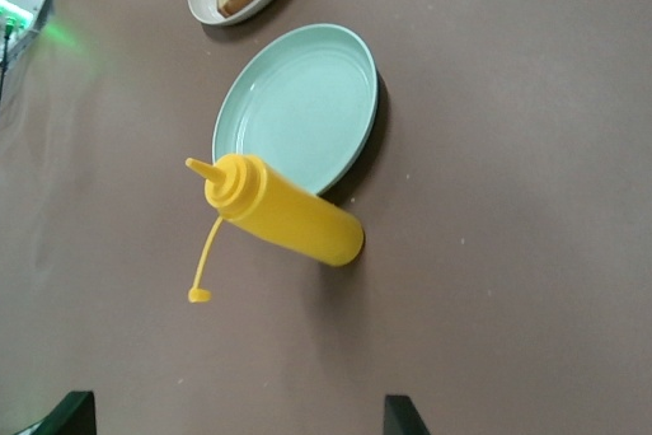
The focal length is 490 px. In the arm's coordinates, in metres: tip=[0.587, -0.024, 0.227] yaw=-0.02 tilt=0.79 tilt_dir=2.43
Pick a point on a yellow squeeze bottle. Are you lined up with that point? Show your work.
Yellow squeeze bottle: pixel (249, 195)
Going straight down, the gripper lands at: (463, 402)
Error right in the picture ≈ -0.065 m
Error up in the picture ≈ 0.121 m
Picture right, in the arm's axes = (cos(yaw), sin(yaw)) = (cos(-0.02), sin(-0.02)) = (1.000, -0.020)
Picture up, in the arm's axes = (-sin(yaw), cos(yaw)) = (0.020, 1.000)
Move = error right · picture right + error up · picture up = -0.065 · (1.000, -0.020) + 0.121 · (0.020, 1.000) = (-0.063, 0.122) m
Target = tip + move = (0.587, -0.024) + (-0.063, 0.122) = (0.524, 0.098) m
Distance to move = √((-0.063)² + 0.122²) = 0.137 m
Lined up (within 0.02 m)? 0.137 ≥ 0.02, so no
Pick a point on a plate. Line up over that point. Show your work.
Plate: pixel (296, 110)
Going straight down, the gripper lands at: (463, 402)
Error right in the picture ≈ -0.130 m
Error up in the picture ≈ 0.283 m
Picture right, in the arm's axes = (cos(yaw), sin(yaw)) = (cos(-0.02), sin(-0.02)) = (1.000, -0.020)
Picture up, in the arm's axes = (-sin(yaw), cos(yaw)) = (0.020, 1.000)
Move = error right · picture right + error up · picture up = -0.130 · (1.000, -0.020) + 0.283 · (0.020, 1.000) = (-0.124, 0.286) m
Target = tip + move = (0.587, -0.024) + (-0.124, 0.286) = (0.463, 0.262) m
Distance to move = √((-0.124)² + 0.286²) = 0.312 m
Lined up before the move (within 0.02 m)? 0.312 ≥ 0.02, so no
